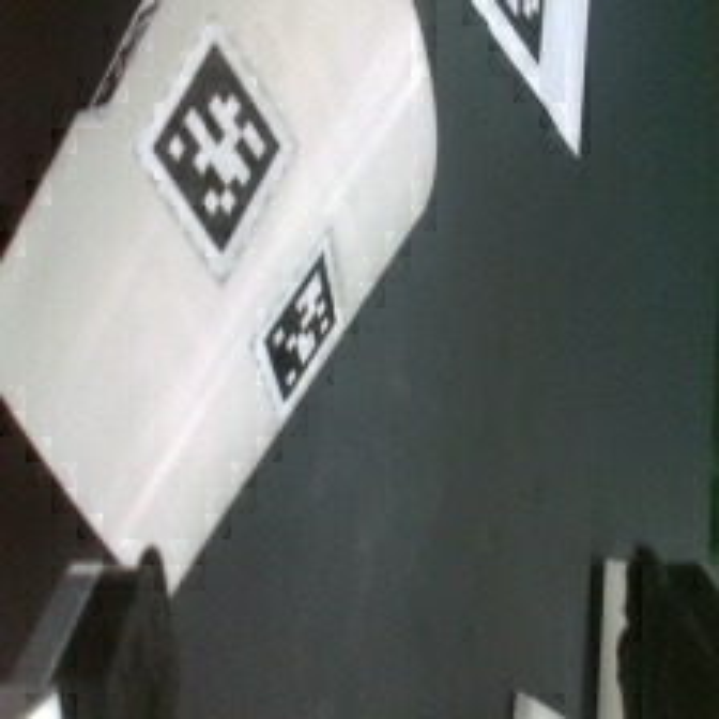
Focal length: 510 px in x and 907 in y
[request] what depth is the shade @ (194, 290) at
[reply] 0.11 meters
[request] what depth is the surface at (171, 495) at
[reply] 0.12 meters
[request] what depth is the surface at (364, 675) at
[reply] 0.22 meters
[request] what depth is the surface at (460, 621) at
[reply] 0.26 meters
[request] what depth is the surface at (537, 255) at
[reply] 0.31 meters
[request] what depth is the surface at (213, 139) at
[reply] 0.12 meters
